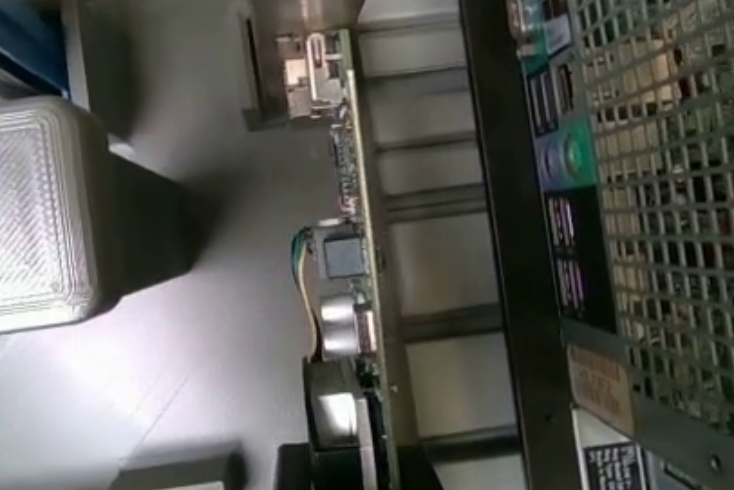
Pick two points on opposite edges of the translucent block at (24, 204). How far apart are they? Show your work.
Actual size ≈ 2.9 cm
Opposite edges: (9, 103), (43, 327)
Apparent size = √((43 − 9)² + (327 − 103)²) = 227 px
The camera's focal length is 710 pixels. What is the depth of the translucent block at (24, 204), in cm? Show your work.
Distance from the camera = focal length × actual size ÷ apparent size = 710 × 2.9 ÷ 227 = 9.1 cm
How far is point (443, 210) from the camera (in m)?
0.234
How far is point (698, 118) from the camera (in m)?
0.131
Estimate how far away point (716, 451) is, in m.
0.139
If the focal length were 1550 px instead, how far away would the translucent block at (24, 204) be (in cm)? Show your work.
Distance from the camera = focal length × actual size ÷ apparent size = 1550 × 2.9 ÷ 227 = 19.8 cm
